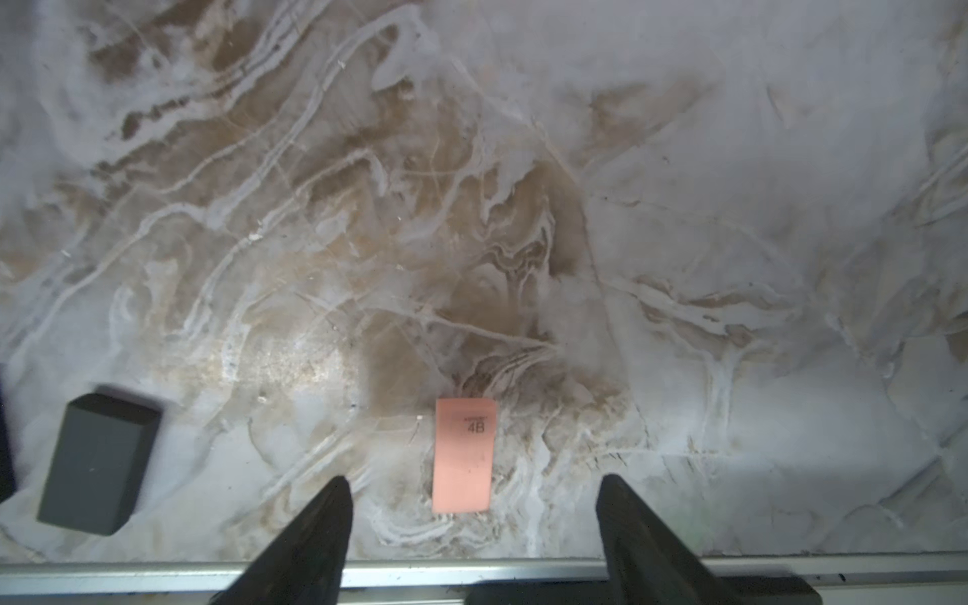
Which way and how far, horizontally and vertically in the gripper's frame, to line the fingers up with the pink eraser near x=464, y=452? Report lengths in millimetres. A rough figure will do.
6 millimeters left / 28 millimeters down
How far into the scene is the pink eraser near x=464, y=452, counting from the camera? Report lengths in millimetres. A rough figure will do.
141 millimeters
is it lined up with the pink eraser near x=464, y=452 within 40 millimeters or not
yes
